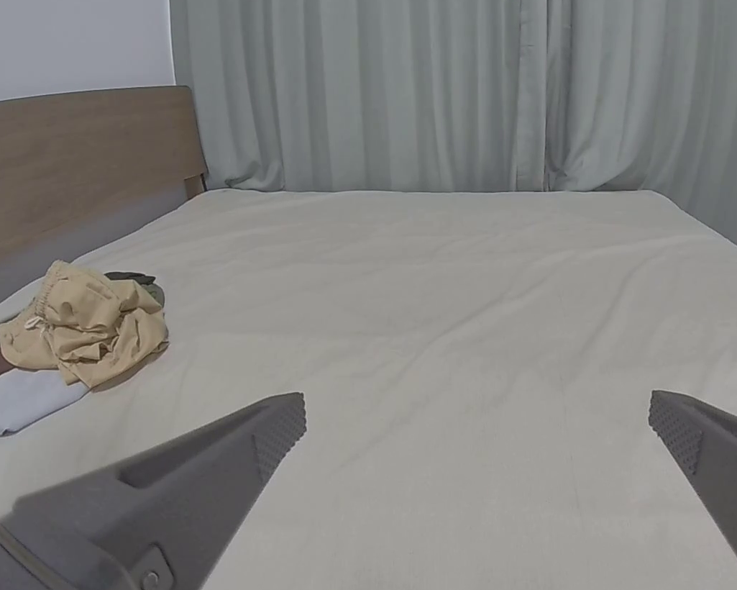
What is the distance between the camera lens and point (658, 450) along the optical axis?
33.3cm

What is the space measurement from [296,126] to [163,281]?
0.893m

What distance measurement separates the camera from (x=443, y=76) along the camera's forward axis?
1.202 meters

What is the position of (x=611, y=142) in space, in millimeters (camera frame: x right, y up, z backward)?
(888, 544, -1098)

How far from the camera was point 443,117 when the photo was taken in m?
1.278

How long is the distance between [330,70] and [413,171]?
1.716 feet

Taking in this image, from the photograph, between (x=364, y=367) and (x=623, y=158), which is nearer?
(x=364, y=367)

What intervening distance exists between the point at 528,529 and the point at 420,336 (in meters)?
0.342

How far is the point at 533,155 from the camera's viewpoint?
123.4cm

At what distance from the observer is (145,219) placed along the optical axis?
4.560ft

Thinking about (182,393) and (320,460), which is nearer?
(320,460)

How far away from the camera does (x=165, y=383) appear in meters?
0.591

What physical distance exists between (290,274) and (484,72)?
995mm

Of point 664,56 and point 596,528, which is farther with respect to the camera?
point 664,56

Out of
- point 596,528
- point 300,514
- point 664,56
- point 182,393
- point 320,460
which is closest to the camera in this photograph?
point 596,528

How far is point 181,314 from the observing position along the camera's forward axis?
30.11 inches

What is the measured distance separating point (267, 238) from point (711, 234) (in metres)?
1.313

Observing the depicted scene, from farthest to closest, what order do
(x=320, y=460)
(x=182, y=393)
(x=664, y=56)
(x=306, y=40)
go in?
(x=306, y=40)
(x=664, y=56)
(x=182, y=393)
(x=320, y=460)

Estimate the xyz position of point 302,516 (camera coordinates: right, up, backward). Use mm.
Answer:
(-77, -229, -381)

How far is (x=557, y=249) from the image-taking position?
82.4cm

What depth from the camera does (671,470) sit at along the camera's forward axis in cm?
30.8

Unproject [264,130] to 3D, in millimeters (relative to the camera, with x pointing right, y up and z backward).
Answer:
(-471, 672, -1517)

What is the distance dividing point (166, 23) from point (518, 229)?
5.589 ft
